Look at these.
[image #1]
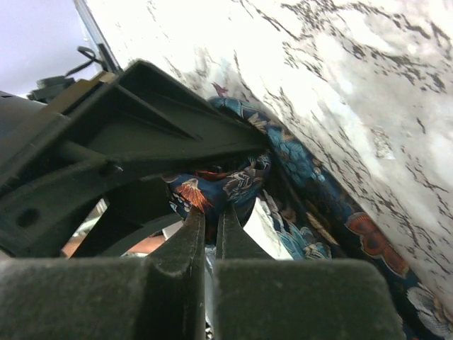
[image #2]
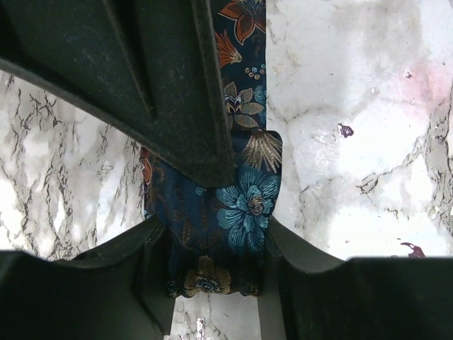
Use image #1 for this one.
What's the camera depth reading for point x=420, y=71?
~75 millimetres
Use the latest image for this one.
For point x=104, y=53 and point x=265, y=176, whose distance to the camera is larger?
Point x=265, y=176
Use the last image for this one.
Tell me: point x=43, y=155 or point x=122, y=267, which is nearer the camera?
Point x=122, y=267
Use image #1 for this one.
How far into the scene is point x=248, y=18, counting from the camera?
~129 millimetres
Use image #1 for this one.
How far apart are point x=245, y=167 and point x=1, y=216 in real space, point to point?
~102 millimetres
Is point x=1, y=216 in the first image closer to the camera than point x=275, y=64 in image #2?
Yes
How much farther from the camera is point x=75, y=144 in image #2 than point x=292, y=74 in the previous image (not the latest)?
45 millimetres
